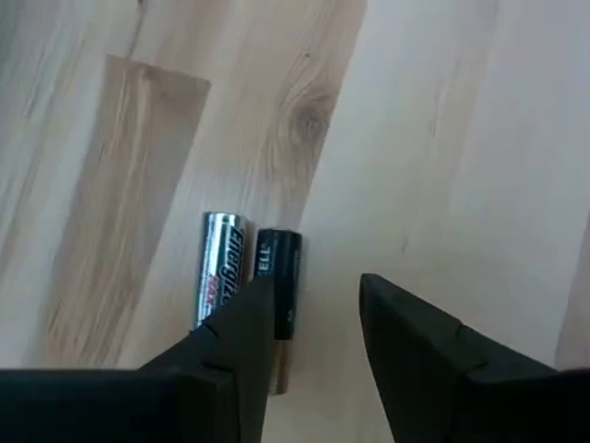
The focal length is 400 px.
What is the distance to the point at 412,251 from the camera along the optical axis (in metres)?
0.128

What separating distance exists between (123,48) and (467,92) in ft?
0.385

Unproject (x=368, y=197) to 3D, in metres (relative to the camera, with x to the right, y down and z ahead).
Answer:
(0.023, -0.008, 0.130)

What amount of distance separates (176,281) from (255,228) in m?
0.031

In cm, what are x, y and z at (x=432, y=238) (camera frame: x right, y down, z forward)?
(4.4, 0.5, 12.9)

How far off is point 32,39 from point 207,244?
98 mm

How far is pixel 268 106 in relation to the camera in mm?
133

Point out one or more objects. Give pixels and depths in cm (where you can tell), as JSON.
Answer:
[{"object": "black-and-copper battery", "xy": [278, 277]}, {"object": "silver battery", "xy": [220, 266], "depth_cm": 12.0}]

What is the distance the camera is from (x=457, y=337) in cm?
7.1

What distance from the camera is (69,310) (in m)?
0.127

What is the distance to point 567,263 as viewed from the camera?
12.8 centimetres

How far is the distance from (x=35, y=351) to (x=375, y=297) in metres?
0.113

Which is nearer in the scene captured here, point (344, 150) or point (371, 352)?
point (371, 352)

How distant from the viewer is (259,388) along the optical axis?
8.8cm

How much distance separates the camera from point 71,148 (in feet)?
0.434

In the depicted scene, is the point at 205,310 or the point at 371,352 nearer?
the point at 371,352

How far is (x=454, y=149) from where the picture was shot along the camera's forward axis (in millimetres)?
131
